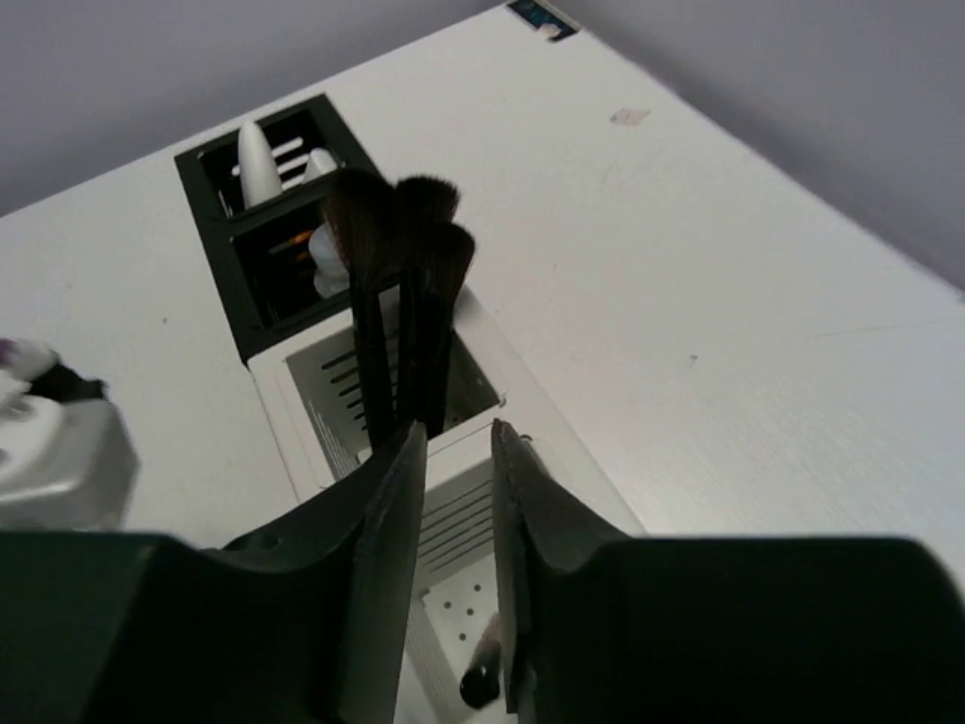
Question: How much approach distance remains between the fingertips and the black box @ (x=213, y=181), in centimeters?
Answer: 24.5 centimeters

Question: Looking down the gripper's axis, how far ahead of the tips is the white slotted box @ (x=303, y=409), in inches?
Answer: 2.5 inches

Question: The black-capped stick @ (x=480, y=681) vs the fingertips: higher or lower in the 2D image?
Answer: lower

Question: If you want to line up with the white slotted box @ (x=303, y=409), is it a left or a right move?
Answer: left

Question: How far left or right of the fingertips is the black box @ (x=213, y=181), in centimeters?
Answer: left by 16.6 centimeters

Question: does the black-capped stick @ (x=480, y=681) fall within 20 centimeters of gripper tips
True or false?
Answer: true

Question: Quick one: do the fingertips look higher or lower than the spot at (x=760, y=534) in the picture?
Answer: higher

